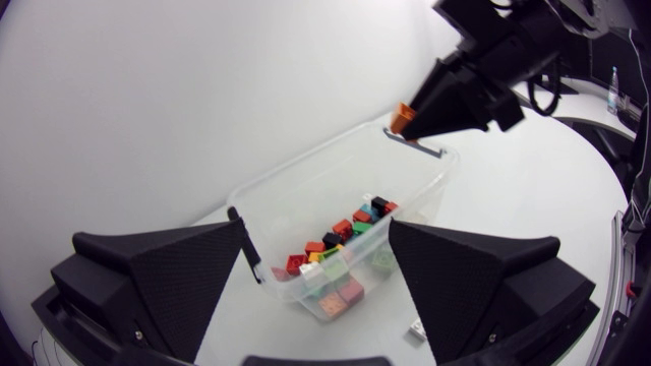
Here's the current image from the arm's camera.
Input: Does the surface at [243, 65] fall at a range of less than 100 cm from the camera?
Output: yep
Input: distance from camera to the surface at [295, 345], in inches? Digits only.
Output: 10.3
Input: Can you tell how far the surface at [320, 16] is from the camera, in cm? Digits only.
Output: 58.0
